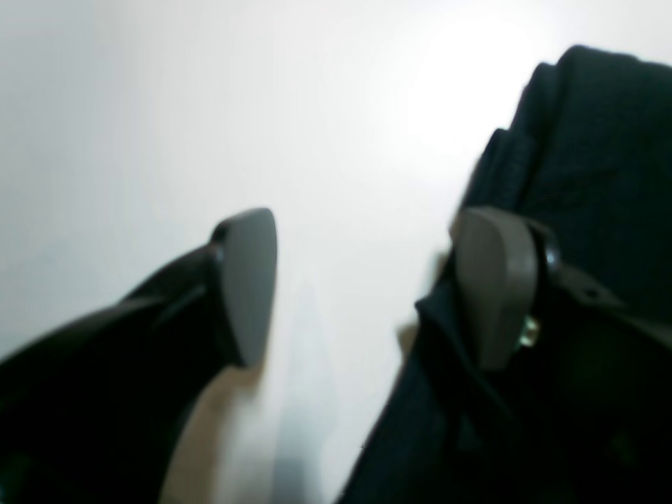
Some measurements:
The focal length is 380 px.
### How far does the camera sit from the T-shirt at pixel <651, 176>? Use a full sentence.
From the lens, the T-shirt at pixel <651, 176> is about 12.4 centimetres away.

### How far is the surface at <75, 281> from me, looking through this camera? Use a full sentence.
The depth at the surface at <75, 281> is 17.3 centimetres.

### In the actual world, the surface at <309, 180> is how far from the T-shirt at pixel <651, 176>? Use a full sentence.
Between the surface at <309, 180> and the T-shirt at pixel <651, 176>, the distance is 12.7 centimetres.

